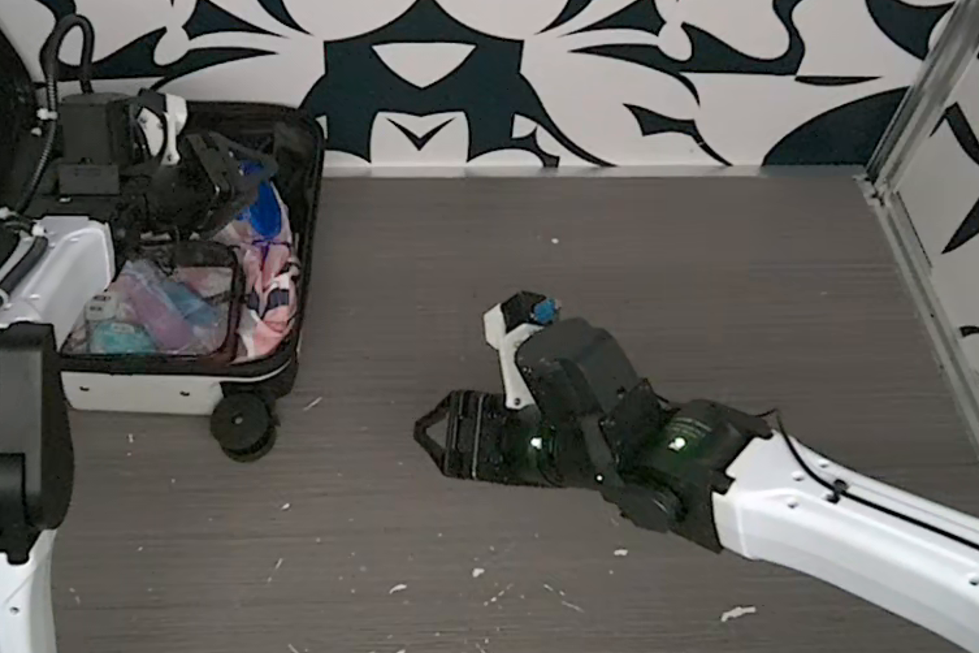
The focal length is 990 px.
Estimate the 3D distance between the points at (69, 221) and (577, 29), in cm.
65.0
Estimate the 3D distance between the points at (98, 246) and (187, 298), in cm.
29.8
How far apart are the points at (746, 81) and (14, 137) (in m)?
0.867
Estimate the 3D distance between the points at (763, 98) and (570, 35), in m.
0.265
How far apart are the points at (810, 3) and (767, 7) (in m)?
0.048
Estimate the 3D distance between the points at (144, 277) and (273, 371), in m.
0.179
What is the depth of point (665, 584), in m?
0.904
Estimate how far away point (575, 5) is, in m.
1.115
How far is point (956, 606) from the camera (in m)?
0.480
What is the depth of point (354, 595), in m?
0.898
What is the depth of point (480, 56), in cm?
116.1
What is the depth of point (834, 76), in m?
1.207
